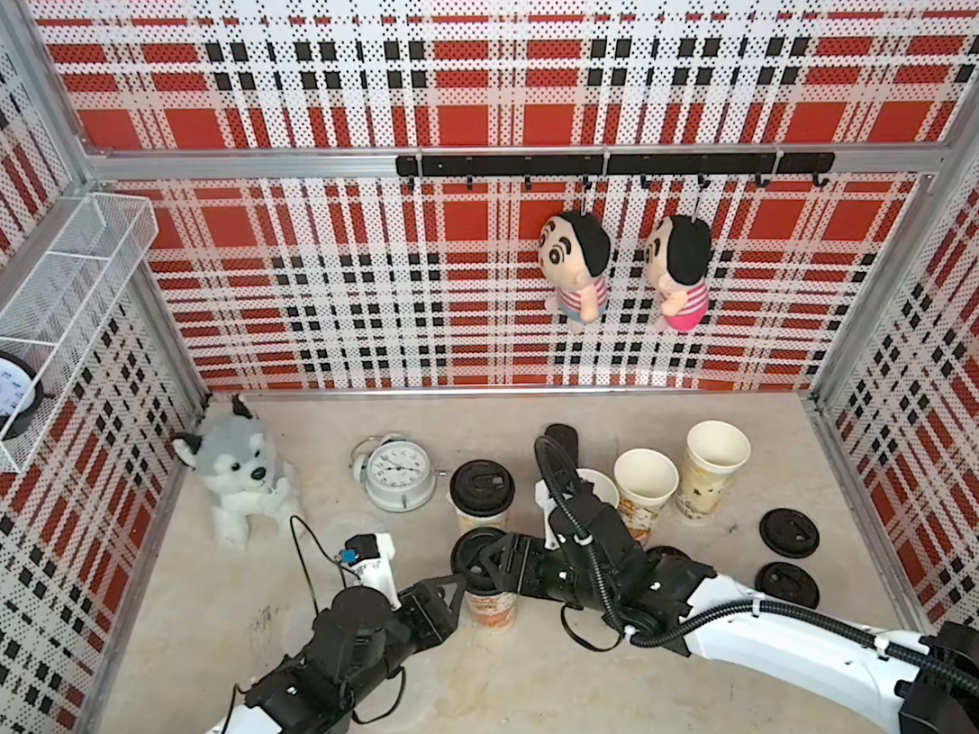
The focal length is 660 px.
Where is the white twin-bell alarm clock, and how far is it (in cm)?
(394, 474), 107.0 cm
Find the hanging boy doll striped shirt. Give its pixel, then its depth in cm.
(576, 249), 92.5 cm
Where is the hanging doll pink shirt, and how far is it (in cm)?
(678, 261), 95.9 cm
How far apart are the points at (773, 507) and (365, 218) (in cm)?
79.5
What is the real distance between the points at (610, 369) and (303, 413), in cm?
59.6
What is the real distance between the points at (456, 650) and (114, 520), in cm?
56.3
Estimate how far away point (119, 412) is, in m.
1.030
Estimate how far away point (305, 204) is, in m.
0.987
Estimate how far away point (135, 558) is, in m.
1.064
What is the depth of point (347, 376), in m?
1.269
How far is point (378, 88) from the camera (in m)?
0.855
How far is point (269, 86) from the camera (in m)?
0.851
